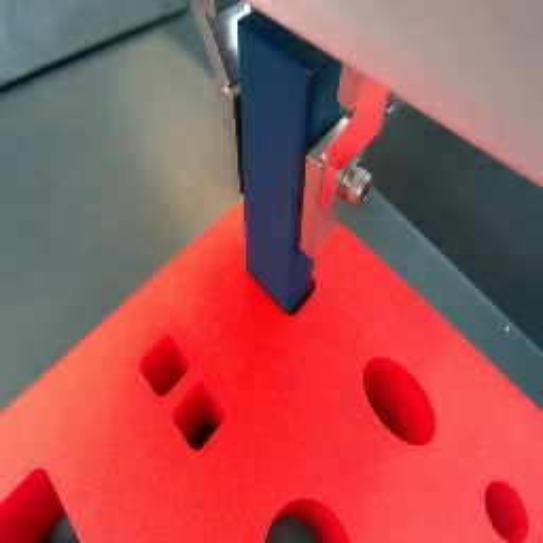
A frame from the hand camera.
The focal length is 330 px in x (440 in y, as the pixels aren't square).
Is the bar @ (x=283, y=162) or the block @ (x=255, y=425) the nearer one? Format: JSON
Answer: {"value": "bar"}
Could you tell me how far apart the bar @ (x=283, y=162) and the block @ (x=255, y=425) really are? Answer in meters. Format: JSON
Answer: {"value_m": 0.087}
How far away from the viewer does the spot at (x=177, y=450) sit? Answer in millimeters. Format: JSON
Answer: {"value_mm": 141}
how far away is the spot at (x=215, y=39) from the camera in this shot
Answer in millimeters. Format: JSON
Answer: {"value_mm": 120}
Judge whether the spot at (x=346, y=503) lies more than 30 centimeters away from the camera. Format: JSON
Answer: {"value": false}
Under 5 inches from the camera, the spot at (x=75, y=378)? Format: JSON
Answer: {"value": false}
